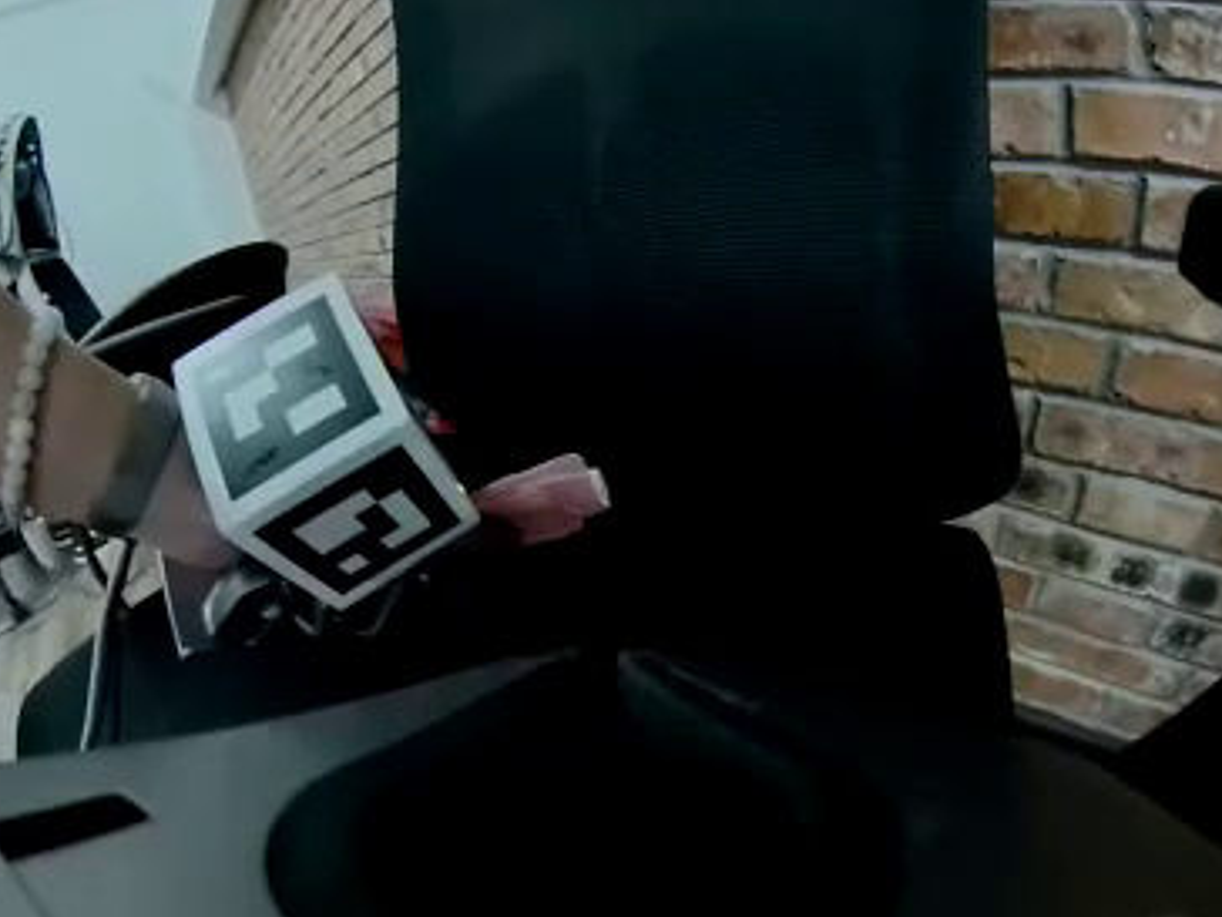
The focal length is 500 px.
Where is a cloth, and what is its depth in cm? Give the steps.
Location: (545, 495)
Edge pixels: (499, 520), (606, 482)
Size in pixels = √((606 − 499)² + (520 − 482)²) = 114 px
Actual size ≈ 6.7 cm
Depth = focal length × actual size / size in pixels = 500 × 6.7 / 114 = 29.4 cm
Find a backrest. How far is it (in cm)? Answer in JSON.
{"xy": [693, 102], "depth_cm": 28.5}
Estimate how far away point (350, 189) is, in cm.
112.6
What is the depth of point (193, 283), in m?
0.562
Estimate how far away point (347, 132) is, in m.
1.031
